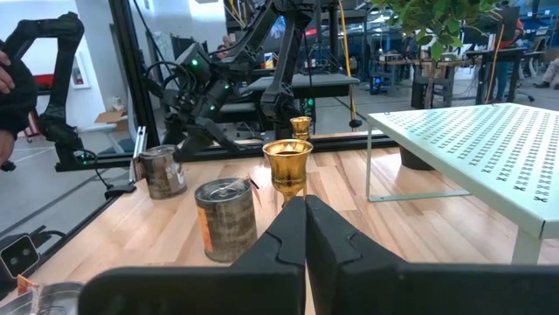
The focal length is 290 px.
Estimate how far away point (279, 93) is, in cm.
69.5
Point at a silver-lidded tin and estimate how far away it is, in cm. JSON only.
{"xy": [224, 195], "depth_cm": 35.1}
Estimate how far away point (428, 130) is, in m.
0.342
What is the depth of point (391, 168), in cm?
62.5
